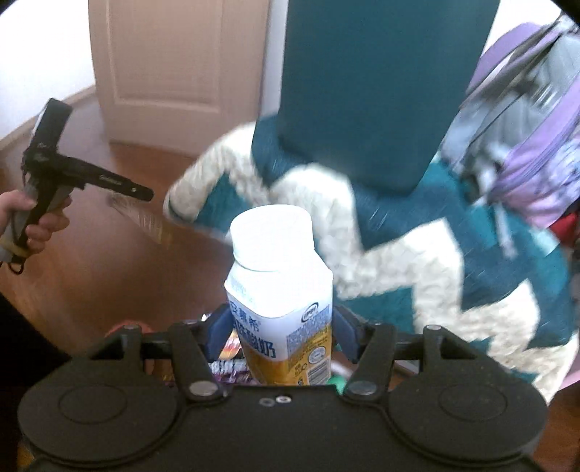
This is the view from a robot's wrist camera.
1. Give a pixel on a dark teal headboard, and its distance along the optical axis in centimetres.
381,91, 20.8 cm
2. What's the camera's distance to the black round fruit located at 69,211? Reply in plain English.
There isn't a black round fruit in this view.
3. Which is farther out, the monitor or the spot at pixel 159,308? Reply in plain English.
I don't see the monitor anywhere in the frame.
